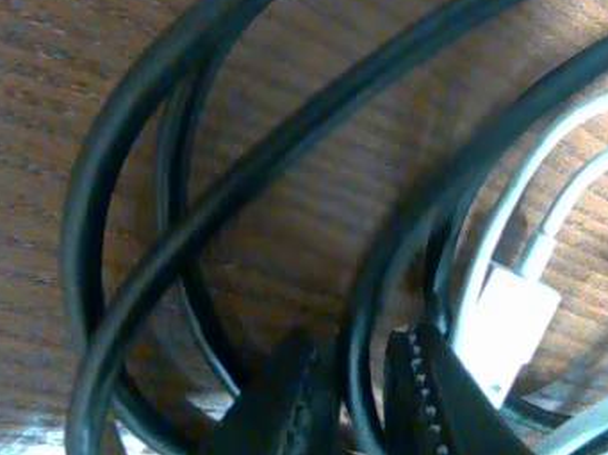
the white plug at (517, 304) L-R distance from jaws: right 0.031 m
